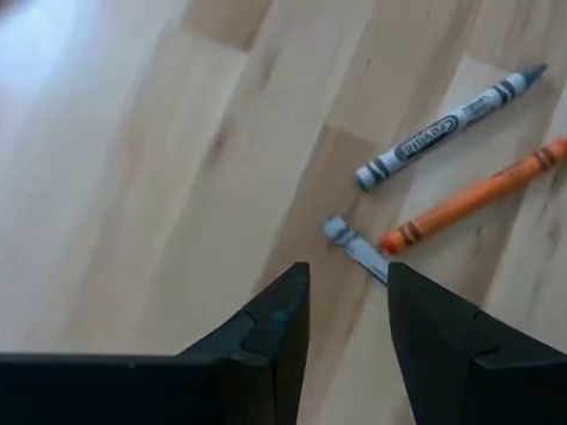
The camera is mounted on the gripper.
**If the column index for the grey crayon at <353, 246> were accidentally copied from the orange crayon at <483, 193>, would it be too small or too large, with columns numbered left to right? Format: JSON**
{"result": "too large"}

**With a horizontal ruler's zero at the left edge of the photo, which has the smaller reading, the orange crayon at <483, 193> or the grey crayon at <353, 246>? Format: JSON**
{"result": "the grey crayon"}

